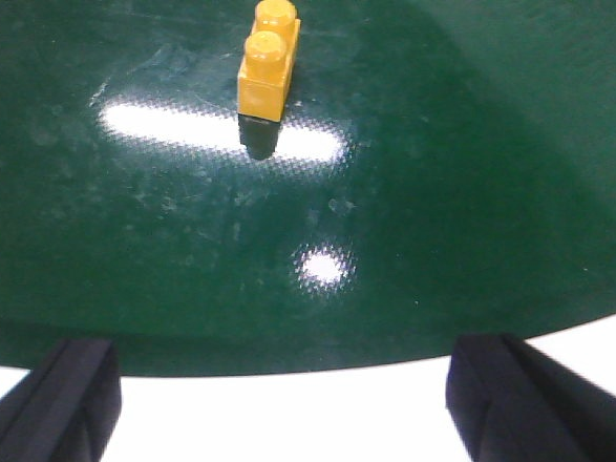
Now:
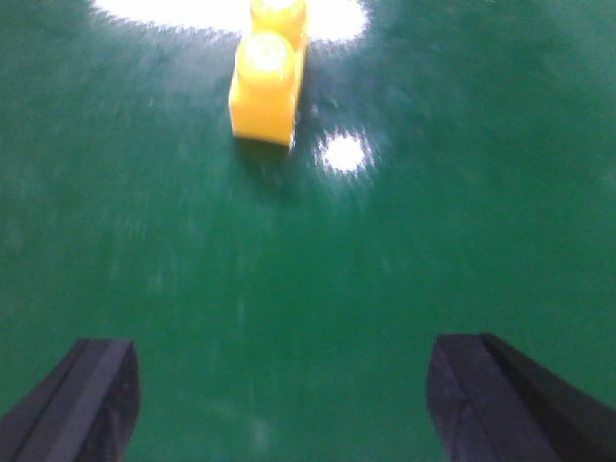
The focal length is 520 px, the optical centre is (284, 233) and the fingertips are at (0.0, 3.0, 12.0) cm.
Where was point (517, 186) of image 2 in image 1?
[447, 159]
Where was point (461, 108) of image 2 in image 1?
[405, 108]
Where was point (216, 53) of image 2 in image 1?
[227, 63]
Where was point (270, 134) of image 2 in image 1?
[265, 114]
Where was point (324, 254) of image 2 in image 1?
[303, 196]
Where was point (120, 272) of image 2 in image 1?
[145, 197]
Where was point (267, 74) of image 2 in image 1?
[267, 54]
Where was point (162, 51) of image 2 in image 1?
[188, 60]
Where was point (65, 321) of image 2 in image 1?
[100, 227]
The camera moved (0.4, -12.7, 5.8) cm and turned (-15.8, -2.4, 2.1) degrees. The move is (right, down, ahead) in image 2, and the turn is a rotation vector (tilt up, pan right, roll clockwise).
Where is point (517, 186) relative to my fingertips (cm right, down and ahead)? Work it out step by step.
Match in image 1: (447, 159)
Lens distortion: small
With the camera's turn undone = (447, 159) rotated by (15.8, 2.4, -2.1) degrees = (481, -7)
Parallax in y = -7 - 186 = -193 px
Pixels from centre = -7 - 233 = -240 px
Depth = (focal length × move down - pixels from centre × move ahead) / parallax = (520 × (-12.7) - (-240) × 5.8) / (-193) = (-6604 - (-1392)) / (-193) = -5212 / (-193) = 27.0 cm
Right of the camera = (x - centre x) × depth / focal length = (517 - 284) × 27.0 / 520 = 12.1 cm
Down from the camera = (y - centre y) × depth / focal length = (186 - 233) × 27.0 / 520 = -2.4 cm
Offset = (right, down, depth) - fingertips = (12.1, -2.4, 27.0) - (0.0, 3.0, 12.0) = (12.1, -5.4, 15.0) cm
Is that point where the fingertips would close? no
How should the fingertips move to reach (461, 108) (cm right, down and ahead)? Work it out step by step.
Match in image 1: (405, 108)
Lens distortion: small
With the camera's turn undone = (405, 108) rotated by (15.8, 2.4, -2.1) degrees = (436, -67)
Parallax in y = -67 - 108 = -175 px
Pixels from centre = -67 - 233 = -300 px
Depth = (focal length × move down - pixels from centre × move ahead) / parallax = (520 × (-12.7) - (-300) × 5.8) / (-175) = (-6604 - (-1740)) / (-175) = -4864 / (-175) = 27.8 cm
Right of the camera = (x - centre x) × depth / focal length = (461 - 284) × 27.8 / 520 = 9.5 cm
Down from the camera = (y - centre y) × depth / focal length = (108 - 233) × 27.8 / 520 = -6.7 cm
Offset = (right, down, depth) - fingertips = (9.5, -6.7, 27.8) - (0.0, 3.0, 12.0) = (9.5, -9.7, 15.8) cm
Is that point where the fingertips would close? no
